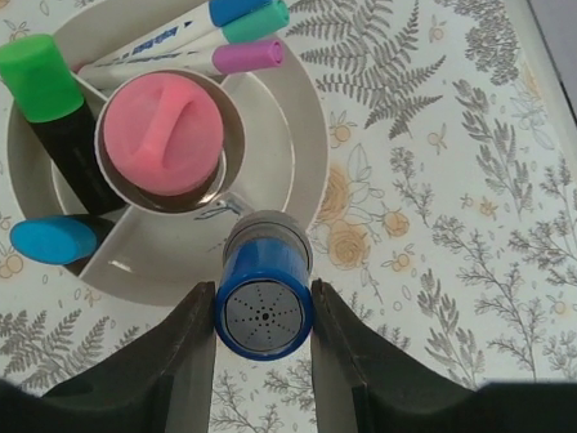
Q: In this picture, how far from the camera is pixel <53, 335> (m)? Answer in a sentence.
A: From the viewpoint of this photo, pixel <53, 335> is 0.311 metres away.
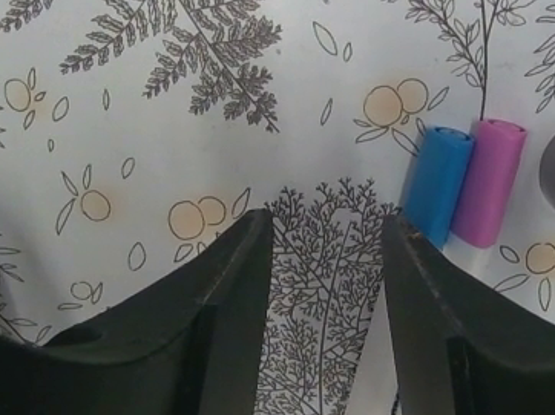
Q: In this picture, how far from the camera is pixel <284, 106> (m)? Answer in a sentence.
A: From the viewpoint of this photo, pixel <284, 106> is 0.148 metres away.
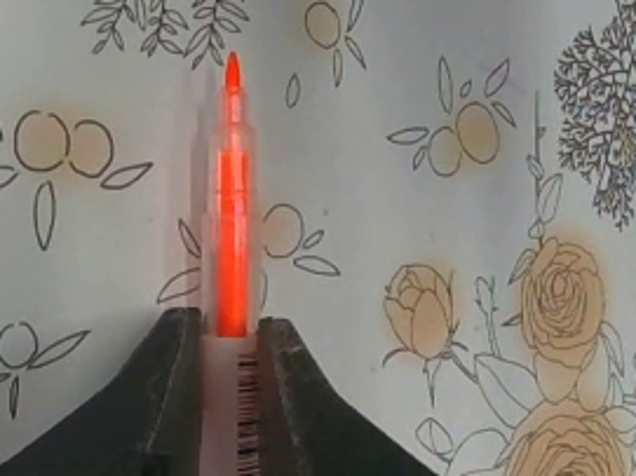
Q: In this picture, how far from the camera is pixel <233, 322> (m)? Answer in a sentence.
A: From the viewpoint of this photo, pixel <233, 322> is 0.148 metres away.
